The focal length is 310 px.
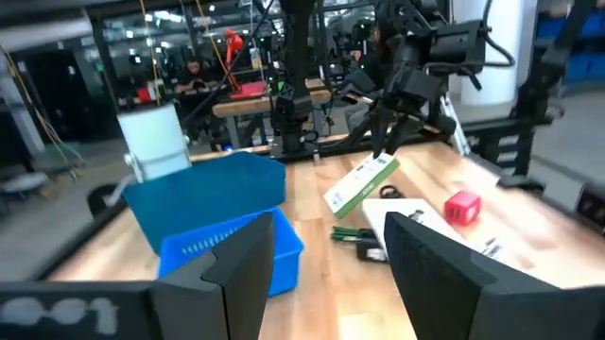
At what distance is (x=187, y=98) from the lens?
3.620m

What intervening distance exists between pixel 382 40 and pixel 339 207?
0.326 meters

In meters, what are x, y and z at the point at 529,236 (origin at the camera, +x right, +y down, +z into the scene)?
(0.282, 0.080, 0.380)

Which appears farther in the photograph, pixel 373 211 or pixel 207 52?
pixel 207 52

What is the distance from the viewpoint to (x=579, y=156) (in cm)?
254.5

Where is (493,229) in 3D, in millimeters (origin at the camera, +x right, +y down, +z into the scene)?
(252, 75, 405)

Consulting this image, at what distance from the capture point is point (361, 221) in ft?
1.538

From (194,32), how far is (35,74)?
7.477ft

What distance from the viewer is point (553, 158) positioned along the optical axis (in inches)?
101.59

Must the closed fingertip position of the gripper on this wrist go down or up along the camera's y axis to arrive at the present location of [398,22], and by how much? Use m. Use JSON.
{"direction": "up", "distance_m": 0.254}

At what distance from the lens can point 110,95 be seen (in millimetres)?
4431

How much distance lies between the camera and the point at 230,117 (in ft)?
6.680

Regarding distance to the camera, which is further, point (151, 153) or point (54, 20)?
point (54, 20)

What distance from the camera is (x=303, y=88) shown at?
27.98 inches

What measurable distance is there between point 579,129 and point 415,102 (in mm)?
3739

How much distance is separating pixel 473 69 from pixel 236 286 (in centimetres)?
48.5

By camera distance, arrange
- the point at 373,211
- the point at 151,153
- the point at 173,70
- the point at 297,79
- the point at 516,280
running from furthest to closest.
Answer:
the point at 173,70
the point at 297,79
the point at 151,153
the point at 373,211
the point at 516,280

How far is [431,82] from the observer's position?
42.1cm

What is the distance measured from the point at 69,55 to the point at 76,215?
8.944 feet

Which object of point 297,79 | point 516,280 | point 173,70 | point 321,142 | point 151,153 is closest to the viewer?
point 516,280

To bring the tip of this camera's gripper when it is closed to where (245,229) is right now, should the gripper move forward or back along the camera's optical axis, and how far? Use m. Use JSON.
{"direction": "back", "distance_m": 0.021}

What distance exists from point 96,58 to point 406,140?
4.965m

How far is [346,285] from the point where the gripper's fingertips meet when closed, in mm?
264

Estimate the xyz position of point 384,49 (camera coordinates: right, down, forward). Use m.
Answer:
(0.149, -0.231, 0.570)

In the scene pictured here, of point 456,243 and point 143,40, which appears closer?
point 456,243

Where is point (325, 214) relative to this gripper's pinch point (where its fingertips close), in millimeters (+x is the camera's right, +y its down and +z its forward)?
(25, 50, 396)

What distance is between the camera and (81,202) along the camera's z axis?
303.8 cm
